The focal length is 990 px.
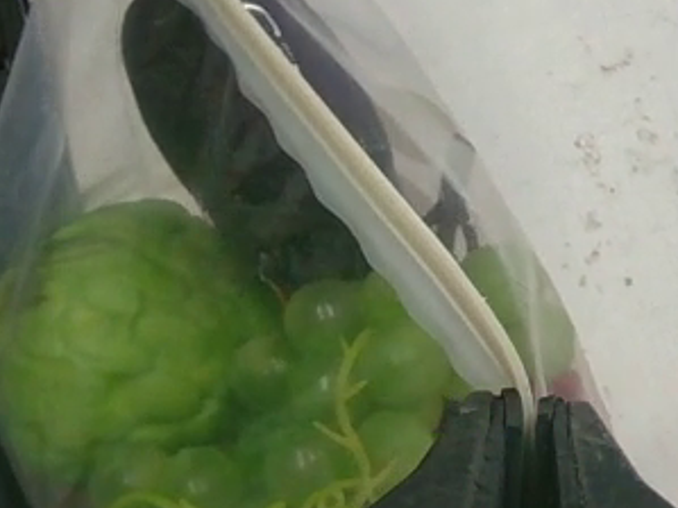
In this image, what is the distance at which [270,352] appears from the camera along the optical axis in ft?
0.724

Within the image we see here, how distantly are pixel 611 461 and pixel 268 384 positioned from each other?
0.122 metres

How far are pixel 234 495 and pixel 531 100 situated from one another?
309mm

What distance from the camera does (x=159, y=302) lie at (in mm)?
229

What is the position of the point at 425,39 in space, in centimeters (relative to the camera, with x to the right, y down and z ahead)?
(4.2, -10.2, 47.7)

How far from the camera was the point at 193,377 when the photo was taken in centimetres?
22.4

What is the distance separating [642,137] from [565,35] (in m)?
0.064

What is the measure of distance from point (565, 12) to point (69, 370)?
13.43 inches

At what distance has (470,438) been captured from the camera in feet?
0.379

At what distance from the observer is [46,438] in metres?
0.235

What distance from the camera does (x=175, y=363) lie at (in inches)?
8.86

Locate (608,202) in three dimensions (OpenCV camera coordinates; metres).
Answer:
(0.129, -0.025, 0.459)

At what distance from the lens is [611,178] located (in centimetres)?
46.3

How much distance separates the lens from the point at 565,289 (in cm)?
44.6

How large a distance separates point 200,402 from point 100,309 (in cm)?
3.0

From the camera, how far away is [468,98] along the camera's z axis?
469 mm

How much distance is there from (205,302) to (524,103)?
0.283 meters

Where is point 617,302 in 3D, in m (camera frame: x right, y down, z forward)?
(0.130, 0.023, 0.446)
